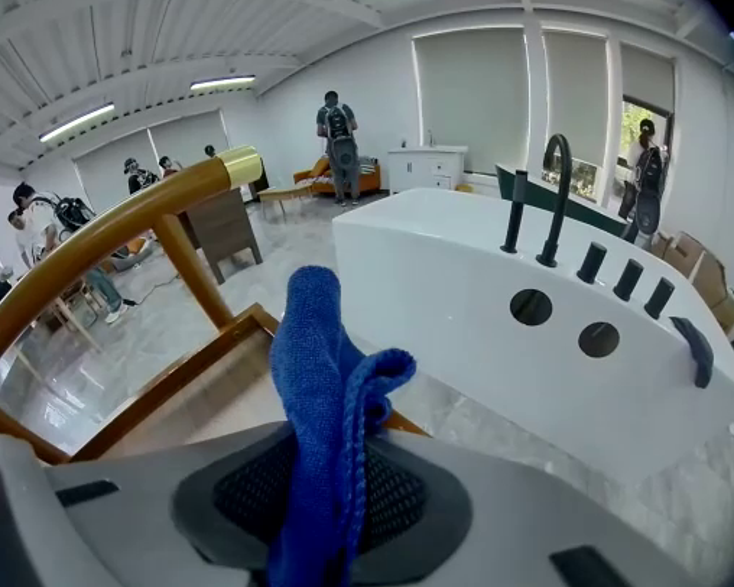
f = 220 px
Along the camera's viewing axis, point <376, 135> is 335 centimeters out.
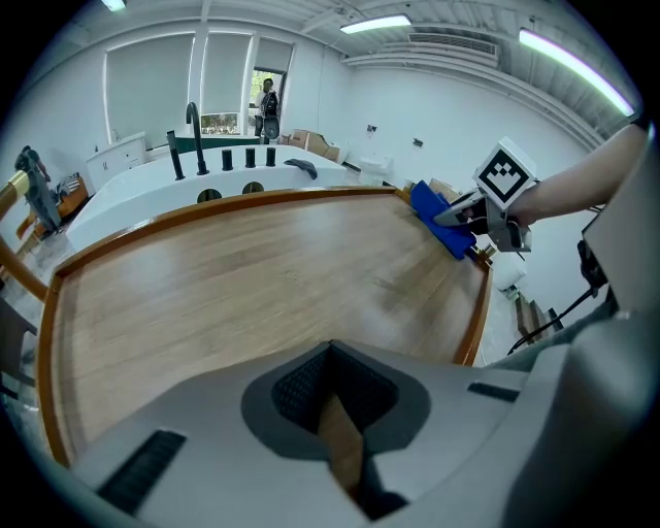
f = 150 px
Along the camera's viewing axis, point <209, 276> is 12 centimeters out.
